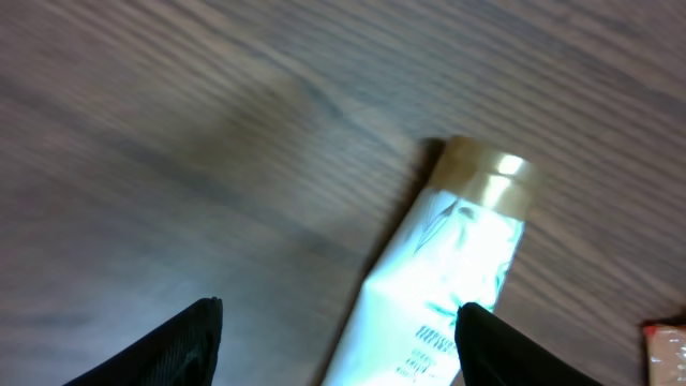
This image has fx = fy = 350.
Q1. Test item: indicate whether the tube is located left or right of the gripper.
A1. right

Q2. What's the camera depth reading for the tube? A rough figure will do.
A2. 17 centimetres

